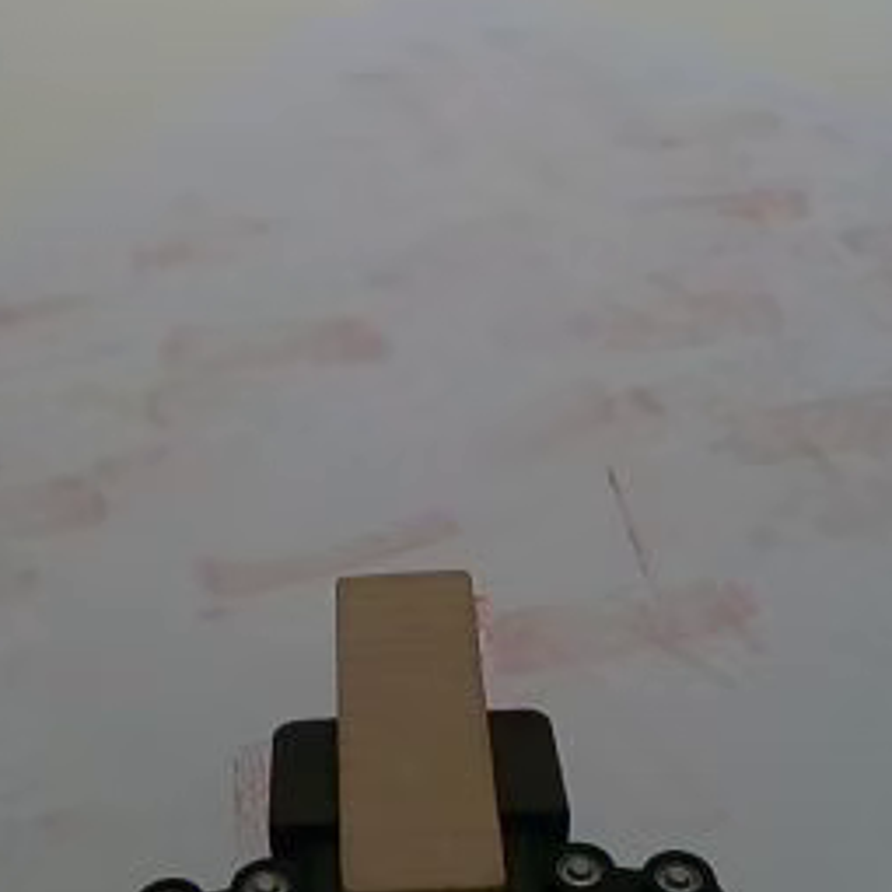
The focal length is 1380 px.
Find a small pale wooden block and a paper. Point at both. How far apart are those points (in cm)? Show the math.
Small pale wooden block: at (425, 855), depth: about 15.2 cm
Paper: at (515, 295), depth: about 27.8 cm
Offset in the image plane: about 7.6 cm
Depth offset = 27.8 - 15.2 = 12.6 cm
Total distance = sqrt(offset in the image plane^2 + depth offset^2) = sqrt(7.6^2 + 12.6^2) = 14.7 cm
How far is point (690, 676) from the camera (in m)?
0.212
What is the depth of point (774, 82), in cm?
34.0
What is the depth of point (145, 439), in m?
0.246
